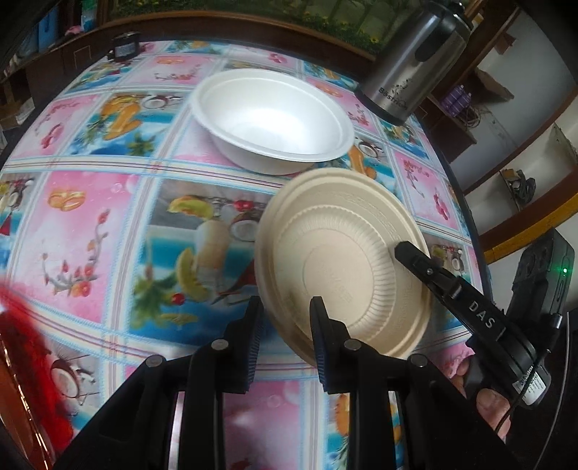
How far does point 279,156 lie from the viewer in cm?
13.7

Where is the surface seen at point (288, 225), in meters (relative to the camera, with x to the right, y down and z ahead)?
(0.001, -0.014, 0.153)

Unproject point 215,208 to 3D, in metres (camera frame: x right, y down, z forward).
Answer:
(-0.055, -0.029, 0.166)

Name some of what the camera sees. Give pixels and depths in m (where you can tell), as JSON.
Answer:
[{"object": "white bowl", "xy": [271, 115], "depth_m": 0.214}, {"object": "beige ribbed plate", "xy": [346, 263], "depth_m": 0.170}, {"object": "bright fruit-print cloth", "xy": [108, 216], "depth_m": 0.133}, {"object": "steel thermos jug", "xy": [415, 65]}]

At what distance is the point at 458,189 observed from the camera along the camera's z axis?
350 millimetres

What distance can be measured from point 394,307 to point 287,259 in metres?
0.090

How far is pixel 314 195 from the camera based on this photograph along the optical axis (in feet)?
0.523

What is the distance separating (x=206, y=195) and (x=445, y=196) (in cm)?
37.8

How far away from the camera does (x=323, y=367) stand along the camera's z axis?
74 millimetres

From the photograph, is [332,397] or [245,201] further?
[245,201]

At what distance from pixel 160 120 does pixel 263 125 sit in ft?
0.379

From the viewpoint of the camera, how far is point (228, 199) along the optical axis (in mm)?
172

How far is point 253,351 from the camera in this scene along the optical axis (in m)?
0.081

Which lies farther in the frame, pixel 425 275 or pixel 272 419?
pixel 425 275

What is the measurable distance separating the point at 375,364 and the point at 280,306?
0.186ft

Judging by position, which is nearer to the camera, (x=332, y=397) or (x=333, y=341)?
(x=333, y=341)

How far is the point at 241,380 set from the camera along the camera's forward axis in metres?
0.066

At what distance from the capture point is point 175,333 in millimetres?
123
